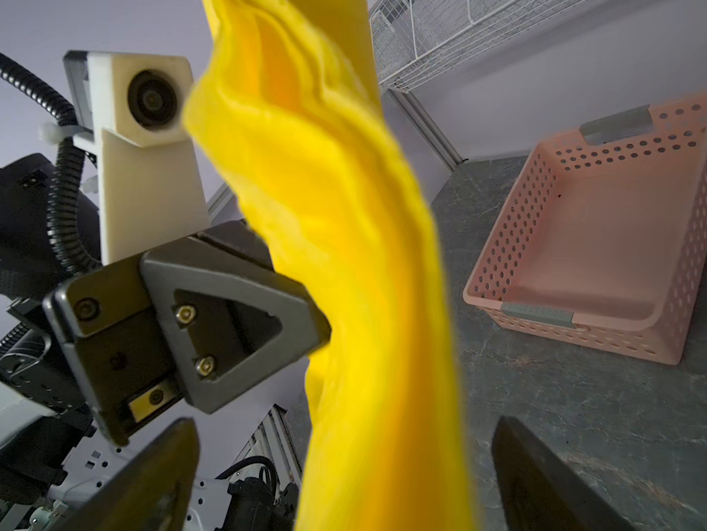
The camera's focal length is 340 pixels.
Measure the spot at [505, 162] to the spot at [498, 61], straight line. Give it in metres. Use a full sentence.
Going straight from the spot at [505, 162] to the spot at [498, 61] covers 0.198 metres.
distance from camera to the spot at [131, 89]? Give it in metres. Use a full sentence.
The depth of the spot at [131, 89] is 0.122 metres.
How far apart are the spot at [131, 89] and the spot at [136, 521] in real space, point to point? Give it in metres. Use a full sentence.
The actual distance between the spot at [131, 89] and the spot at [136, 521] is close to 0.127 metres.
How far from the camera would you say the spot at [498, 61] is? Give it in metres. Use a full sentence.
The camera is separated from the spot at [498, 61] by 0.595 metres.
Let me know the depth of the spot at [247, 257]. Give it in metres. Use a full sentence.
From the viewpoint of this photo, the spot at [247, 257] is 0.130 metres away.
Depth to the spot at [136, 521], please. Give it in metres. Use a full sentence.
The distance from the camera to the spot at [136, 521] comes out to 0.070 metres.
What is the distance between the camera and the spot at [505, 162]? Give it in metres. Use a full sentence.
From the viewpoint of this photo, the spot at [505, 162] is 0.725 metres away.
